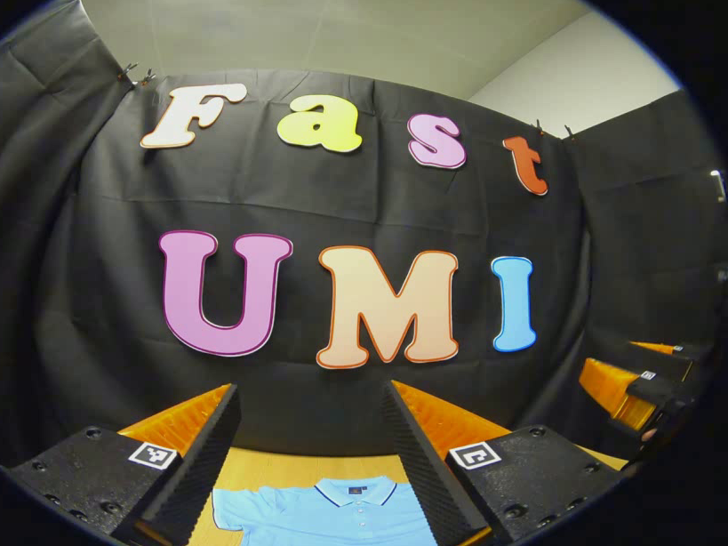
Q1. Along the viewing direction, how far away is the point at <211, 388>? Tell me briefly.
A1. The range from the camera to the point at <211, 388> is 51.9 cm.

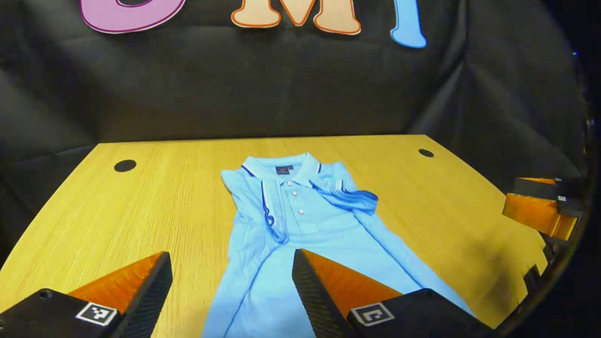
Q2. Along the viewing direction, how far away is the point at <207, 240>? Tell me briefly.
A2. The range from the camera to the point at <207, 240> is 31.6 cm.

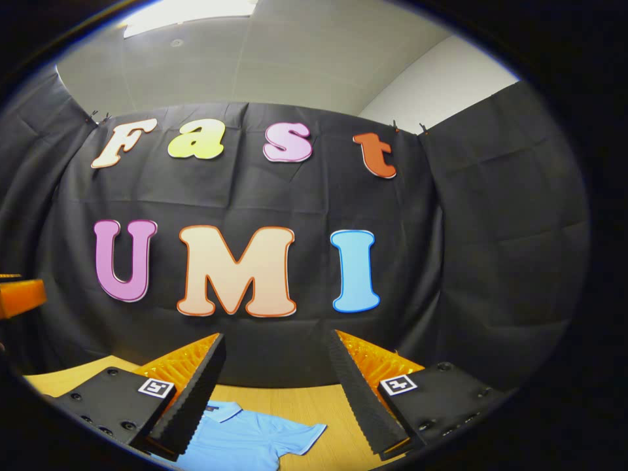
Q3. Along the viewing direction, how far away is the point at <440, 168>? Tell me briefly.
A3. The range from the camera to the point at <440, 168> is 94.2 cm.

